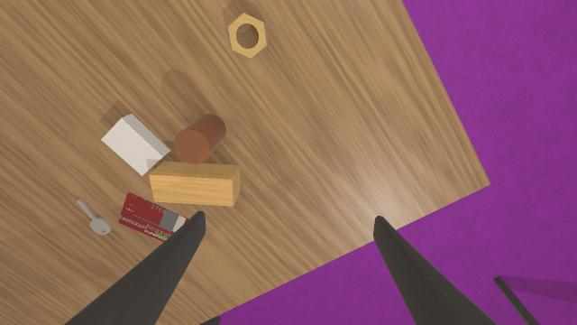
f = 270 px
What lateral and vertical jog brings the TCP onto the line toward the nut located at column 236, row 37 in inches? left 1.9 inches / up 4.6 inches
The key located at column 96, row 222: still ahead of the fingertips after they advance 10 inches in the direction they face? no
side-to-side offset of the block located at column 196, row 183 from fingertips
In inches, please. left 4.0 inches
